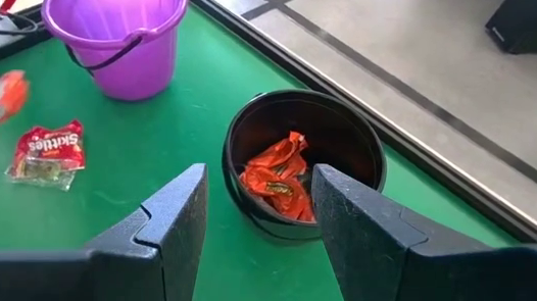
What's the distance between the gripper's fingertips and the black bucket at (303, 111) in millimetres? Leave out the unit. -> 264
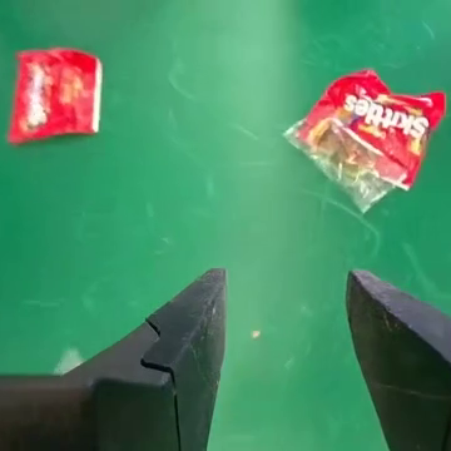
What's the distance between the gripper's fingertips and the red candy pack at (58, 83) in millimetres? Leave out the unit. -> 306
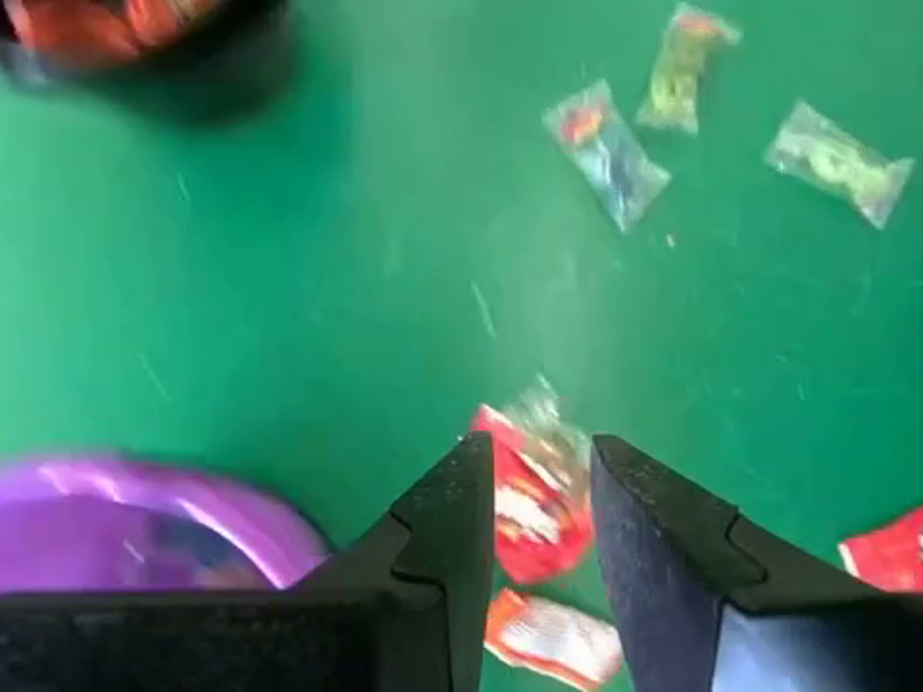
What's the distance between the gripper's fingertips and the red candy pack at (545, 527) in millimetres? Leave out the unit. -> 217
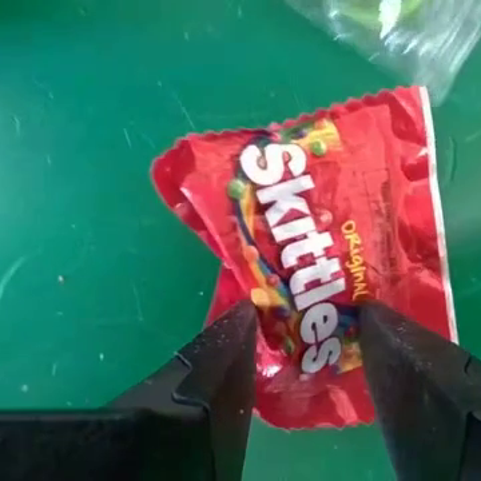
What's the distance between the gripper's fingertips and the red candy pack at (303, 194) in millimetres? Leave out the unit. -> 32
